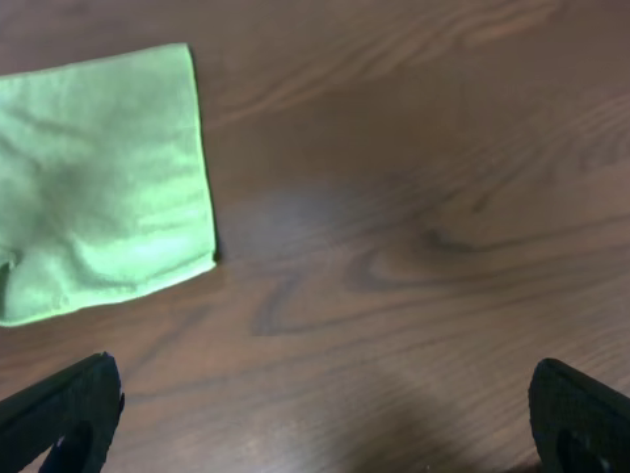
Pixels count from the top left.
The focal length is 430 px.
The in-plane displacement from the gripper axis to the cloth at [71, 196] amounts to 25.5 centimeters to the left and 7.2 centimeters down.
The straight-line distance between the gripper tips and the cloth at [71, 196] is 42.7 centimeters.
